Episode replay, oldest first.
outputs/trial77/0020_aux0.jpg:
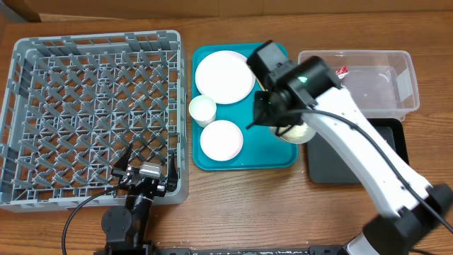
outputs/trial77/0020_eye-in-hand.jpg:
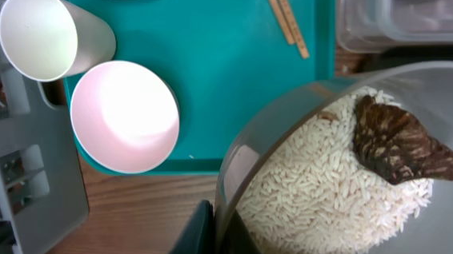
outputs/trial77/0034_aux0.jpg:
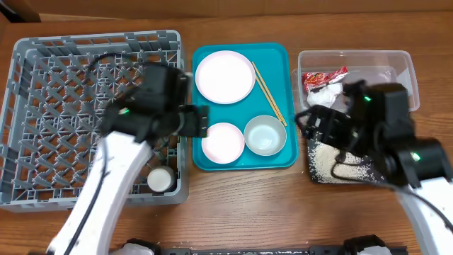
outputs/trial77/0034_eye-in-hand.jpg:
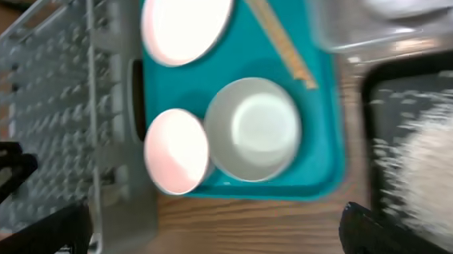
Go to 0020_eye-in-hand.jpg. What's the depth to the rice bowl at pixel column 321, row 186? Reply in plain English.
The camera is 12.0 centimeters from the rice bowl at pixel column 321, row 186.
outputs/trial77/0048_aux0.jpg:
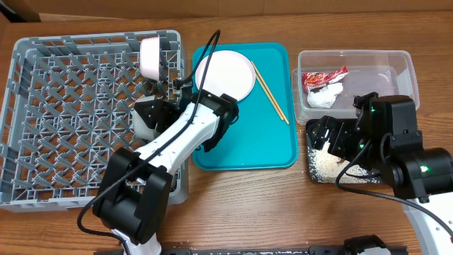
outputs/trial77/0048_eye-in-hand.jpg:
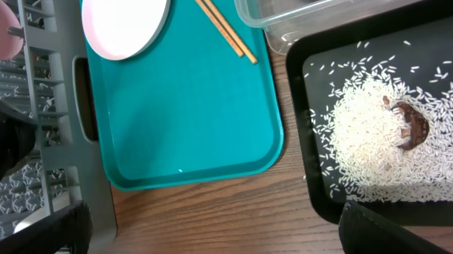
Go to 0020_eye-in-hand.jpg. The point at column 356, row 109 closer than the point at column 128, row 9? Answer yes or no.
Yes
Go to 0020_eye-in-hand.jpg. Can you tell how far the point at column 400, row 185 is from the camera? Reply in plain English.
Around 12.4 centimeters.
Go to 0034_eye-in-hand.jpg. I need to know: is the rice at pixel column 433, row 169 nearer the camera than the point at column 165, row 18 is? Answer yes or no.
Yes
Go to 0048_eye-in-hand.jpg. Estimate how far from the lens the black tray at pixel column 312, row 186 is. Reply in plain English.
Its depth is about 28.9 centimeters.
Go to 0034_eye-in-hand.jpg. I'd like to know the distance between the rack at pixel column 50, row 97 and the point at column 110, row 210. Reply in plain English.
Best guess: 40.6 centimeters.
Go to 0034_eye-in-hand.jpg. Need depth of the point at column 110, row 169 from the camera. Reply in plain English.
39.9 centimeters or so.
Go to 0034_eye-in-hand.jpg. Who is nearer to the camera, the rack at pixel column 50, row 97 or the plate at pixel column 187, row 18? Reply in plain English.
The plate is closer.
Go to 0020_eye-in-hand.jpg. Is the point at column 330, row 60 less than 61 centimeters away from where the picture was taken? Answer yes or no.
Yes
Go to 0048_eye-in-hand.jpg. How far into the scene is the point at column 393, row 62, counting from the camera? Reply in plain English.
Somewhere near 26.0 centimeters.
